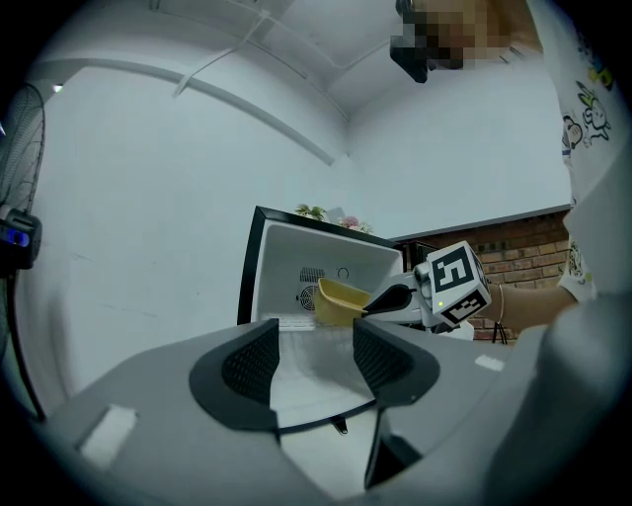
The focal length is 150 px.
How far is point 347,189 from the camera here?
1.15 m

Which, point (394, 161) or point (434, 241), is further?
point (394, 161)

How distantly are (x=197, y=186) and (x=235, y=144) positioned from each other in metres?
0.32

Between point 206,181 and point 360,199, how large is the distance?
1.01 m

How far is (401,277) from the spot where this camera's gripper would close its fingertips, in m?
0.19

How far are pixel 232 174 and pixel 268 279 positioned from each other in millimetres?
576

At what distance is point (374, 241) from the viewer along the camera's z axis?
35.5cm

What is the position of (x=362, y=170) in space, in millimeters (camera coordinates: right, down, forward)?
(384, -674, 1145)

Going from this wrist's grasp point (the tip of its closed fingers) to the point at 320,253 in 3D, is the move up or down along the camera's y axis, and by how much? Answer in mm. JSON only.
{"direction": "up", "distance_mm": 43}

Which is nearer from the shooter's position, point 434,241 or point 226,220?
point 226,220

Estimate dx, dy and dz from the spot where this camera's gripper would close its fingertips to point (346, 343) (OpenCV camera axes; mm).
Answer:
(98, 292, 384)

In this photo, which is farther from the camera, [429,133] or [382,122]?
[382,122]

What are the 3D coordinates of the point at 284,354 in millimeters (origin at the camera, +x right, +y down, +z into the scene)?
(-102, 326, 406)

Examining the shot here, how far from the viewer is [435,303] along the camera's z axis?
0.15m

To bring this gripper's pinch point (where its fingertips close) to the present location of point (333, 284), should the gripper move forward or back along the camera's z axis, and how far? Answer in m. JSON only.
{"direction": "forward", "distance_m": 0.241}

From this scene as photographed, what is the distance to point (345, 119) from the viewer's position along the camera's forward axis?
142.3 cm

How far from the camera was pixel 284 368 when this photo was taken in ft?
1.29

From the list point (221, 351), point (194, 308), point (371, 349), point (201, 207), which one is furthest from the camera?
point (201, 207)

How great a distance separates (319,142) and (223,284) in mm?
1186

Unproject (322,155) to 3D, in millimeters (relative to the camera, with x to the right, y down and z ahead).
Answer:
(41, -767, 1092)

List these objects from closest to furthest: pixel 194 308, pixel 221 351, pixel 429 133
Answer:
pixel 221 351, pixel 194 308, pixel 429 133

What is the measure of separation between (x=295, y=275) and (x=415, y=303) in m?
0.35

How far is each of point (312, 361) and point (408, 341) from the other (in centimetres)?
49.6

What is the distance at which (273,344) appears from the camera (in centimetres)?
10.0

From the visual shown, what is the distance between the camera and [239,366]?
6.3cm

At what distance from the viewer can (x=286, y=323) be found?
29.4cm

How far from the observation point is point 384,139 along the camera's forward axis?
1.03 meters
